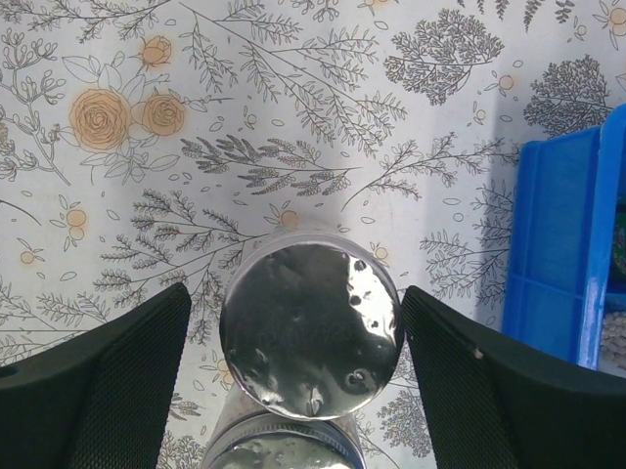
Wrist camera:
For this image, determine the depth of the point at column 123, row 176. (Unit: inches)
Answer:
About 10.5 in from the camera.
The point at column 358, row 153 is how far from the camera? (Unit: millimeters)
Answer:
Approximately 271 mm.
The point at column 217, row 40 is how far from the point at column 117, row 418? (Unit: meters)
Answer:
Just about 0.239 m.
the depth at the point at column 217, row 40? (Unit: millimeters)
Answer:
Approximately 264 mm.
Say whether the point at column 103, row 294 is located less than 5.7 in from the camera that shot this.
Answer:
no
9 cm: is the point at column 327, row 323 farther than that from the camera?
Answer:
yes
